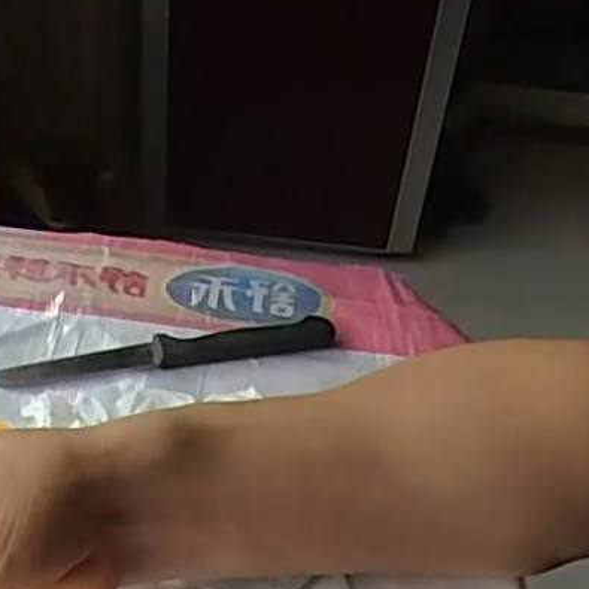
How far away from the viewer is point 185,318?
19.29 inches

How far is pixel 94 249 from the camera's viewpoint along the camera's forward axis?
53.0 cm

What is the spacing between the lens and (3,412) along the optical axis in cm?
41.3

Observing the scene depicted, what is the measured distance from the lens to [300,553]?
324 millimetres

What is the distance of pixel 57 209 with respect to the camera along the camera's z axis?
191.3 centimetres

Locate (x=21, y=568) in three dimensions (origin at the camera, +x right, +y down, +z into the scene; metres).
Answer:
(-0.081, 0.082, 0.257)

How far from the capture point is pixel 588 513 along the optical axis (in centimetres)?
37.6

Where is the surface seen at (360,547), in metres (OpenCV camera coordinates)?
(0.023, 0.093, 0.332)

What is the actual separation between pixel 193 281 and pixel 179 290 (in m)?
0.012

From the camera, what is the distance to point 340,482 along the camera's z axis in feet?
1.041

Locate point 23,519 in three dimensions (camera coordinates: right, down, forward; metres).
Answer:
(-0.081, 0.067, 0.258)

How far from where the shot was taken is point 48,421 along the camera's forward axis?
14.46 inches

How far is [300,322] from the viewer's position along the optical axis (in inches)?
19.14

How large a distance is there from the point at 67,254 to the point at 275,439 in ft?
0.829

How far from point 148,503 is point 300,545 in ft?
0.207
